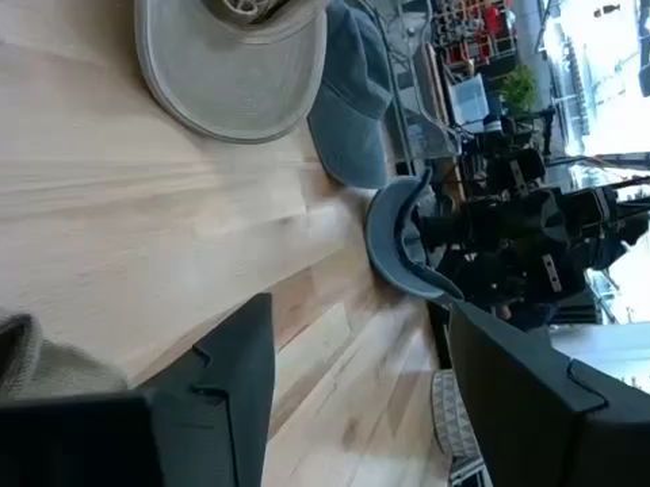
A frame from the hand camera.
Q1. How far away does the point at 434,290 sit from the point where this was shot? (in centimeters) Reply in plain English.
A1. Looking through the camera, the point at 434,290 is about 59.8 centimeters away.

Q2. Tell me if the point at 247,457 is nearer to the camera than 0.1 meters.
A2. yes

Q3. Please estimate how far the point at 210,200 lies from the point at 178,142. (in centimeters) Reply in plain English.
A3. The distance from the point at 210,200 to the point at 178,142 is 3.8 centimeters.

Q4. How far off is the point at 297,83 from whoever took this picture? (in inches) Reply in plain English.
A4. The distance from the camera to the point at 297,83 is 12.2 inches.

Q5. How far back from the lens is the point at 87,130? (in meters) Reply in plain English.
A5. Measured from the camera, the point at 87,130 is 0.200 meters away.

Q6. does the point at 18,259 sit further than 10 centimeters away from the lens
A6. yes

